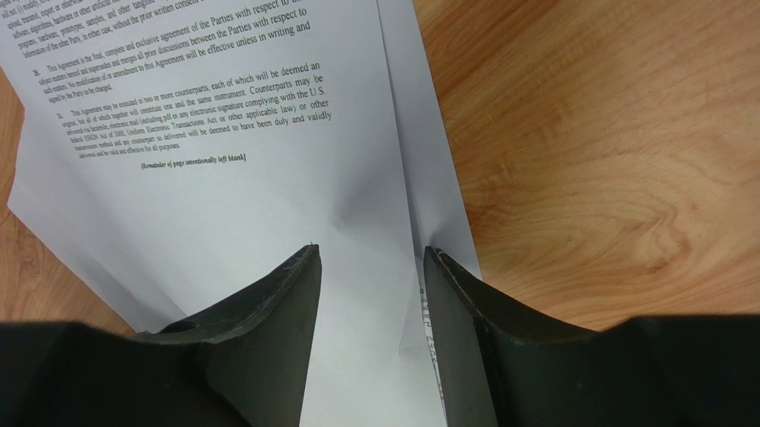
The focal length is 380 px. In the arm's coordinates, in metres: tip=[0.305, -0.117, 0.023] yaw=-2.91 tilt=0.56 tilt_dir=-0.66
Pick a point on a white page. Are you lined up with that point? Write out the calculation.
White page: pixel (167, 235)
Spot straight below the gripper: (382, 244)
Error right in the picture ≈ -0.127 m
Error up in the picture ≈ -0.020 m (measured in the arm's xy plane; from this camera angle, the point appears above the landing spot)
Picture right, in the arm's axes = (cos(yaw), sin(yaw)) = (cos(-2.91), sin(-2.91)) = (-0.973, -0.230)
Picture up, in the arm's axes = (-sin(yaw), cos(yaw)) = (0.230, -0.973)
Move = error right × picture right + error up × picture up = -0.127 × (-0.973, -0.230) + (-0.020) × (0.230, -0.973) = (0.119, 0.049) m
New position = tip + move = (0.305, -0.117) + (0.119, 0.049) = (0.424, -0.068) m
Distance to move = √(0.119² + 0.049²) = 0.129 m
Lined up (within 0.02 m)? 0.129 ≥ 0.02, so no
